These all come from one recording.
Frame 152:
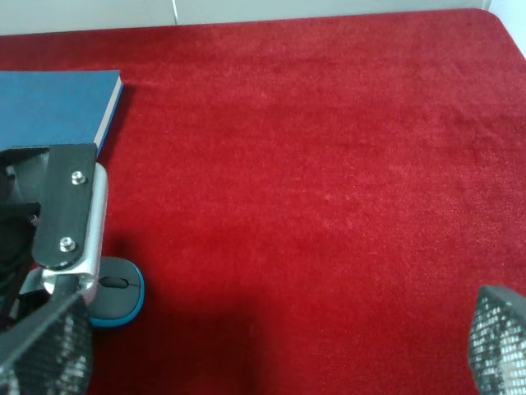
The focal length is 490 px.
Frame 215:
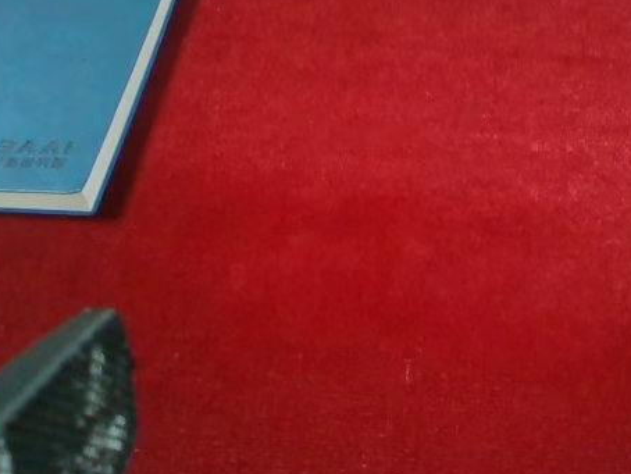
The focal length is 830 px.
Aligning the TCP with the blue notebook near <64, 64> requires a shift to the left.
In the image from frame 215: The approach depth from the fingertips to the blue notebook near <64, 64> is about 0.360 m.
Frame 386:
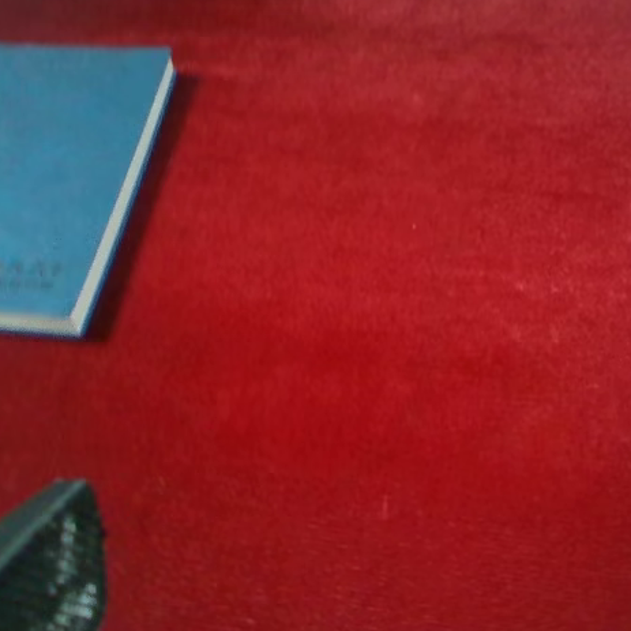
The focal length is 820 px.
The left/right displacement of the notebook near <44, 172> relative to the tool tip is 0.198 m to the left.
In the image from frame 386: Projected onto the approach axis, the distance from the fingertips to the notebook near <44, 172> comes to 0.368 m.
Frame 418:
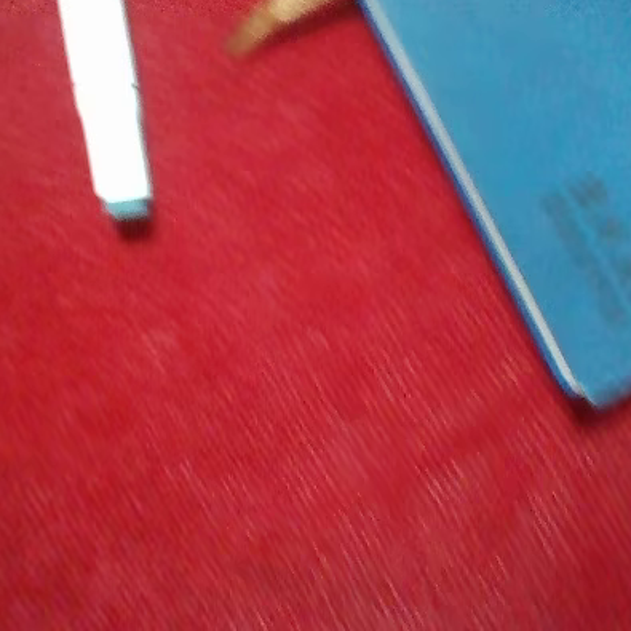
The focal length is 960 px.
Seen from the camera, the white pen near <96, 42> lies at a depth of 0.277 m.
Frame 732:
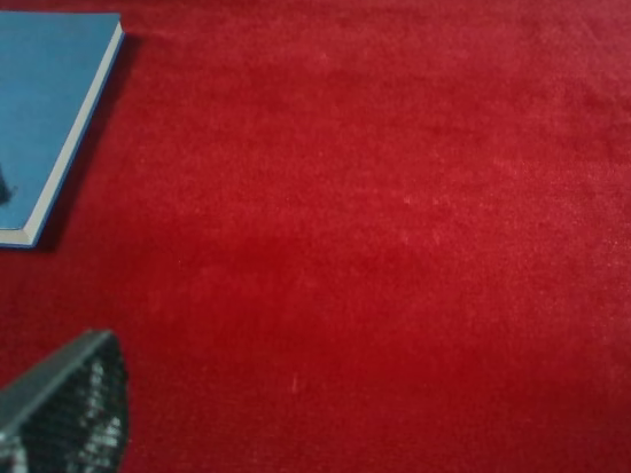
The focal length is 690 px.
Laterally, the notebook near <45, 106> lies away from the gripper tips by 0.219 m to the left.
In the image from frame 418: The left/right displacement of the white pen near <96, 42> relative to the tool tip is 0.061 m to the left.
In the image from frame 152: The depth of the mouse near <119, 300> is 0.365 m.
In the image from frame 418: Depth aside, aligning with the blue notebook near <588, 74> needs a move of 0.076 m to the right and 0.018 m up.
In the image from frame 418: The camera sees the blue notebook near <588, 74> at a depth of 0.267 m.
